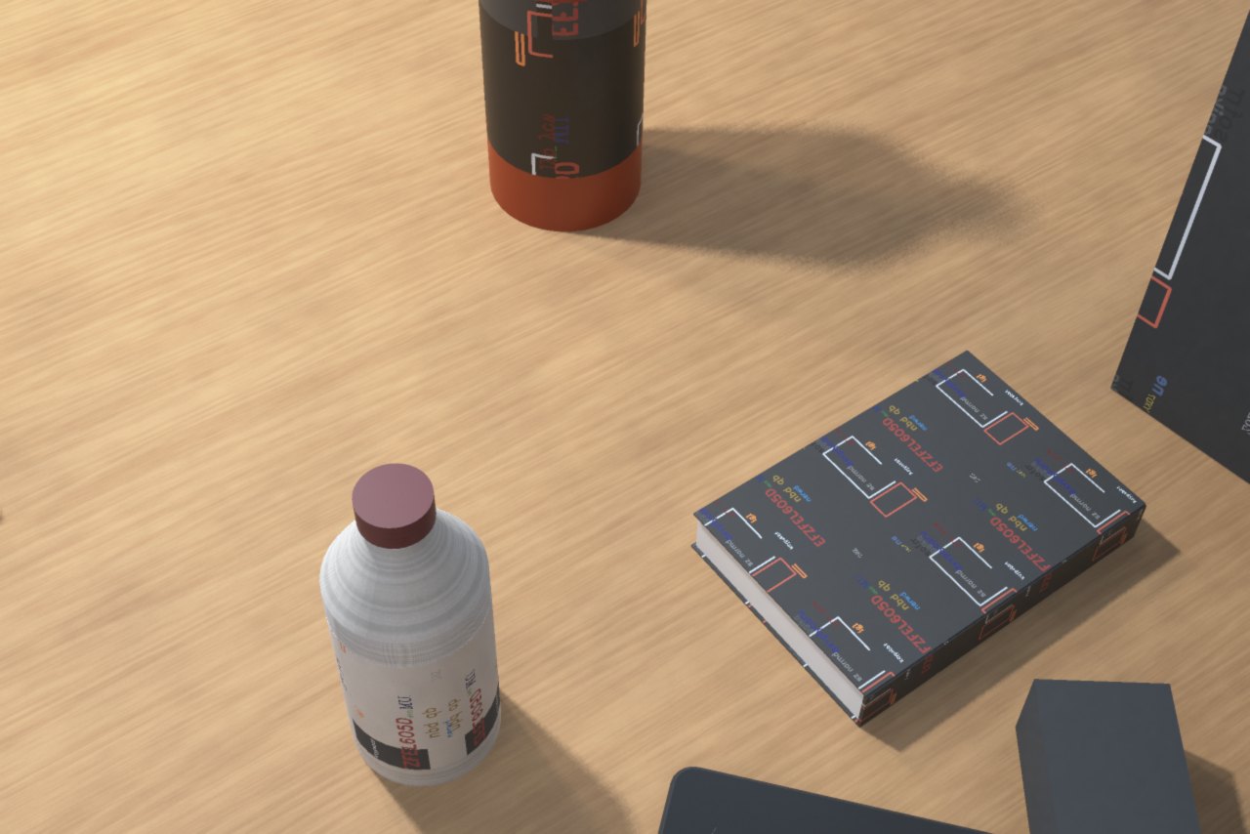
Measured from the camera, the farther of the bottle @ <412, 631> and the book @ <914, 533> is the book.
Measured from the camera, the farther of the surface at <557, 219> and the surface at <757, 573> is the surface at <557, 219>.
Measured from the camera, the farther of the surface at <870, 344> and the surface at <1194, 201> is the surface at <870, 344>.
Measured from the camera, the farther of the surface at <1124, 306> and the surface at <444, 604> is the surface at <1124, 306>.
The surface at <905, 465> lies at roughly 0.79 m from the camera.
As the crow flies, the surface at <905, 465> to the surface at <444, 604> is 0.27 m.
